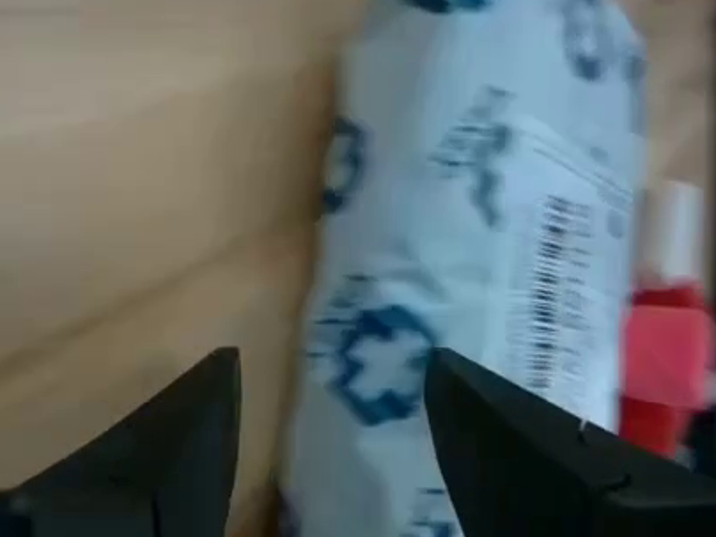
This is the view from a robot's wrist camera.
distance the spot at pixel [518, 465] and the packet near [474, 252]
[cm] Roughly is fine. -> Best guess: 6 cm.
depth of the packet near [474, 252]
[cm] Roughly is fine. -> Its depth is about 13 cm.
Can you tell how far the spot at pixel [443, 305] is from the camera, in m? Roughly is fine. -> Around 0.12 m.
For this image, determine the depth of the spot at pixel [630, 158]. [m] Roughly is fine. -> About 0.19 m from the camera.
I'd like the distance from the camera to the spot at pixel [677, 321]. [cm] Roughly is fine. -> 31 cm from the camera.
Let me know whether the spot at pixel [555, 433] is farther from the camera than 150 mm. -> nope
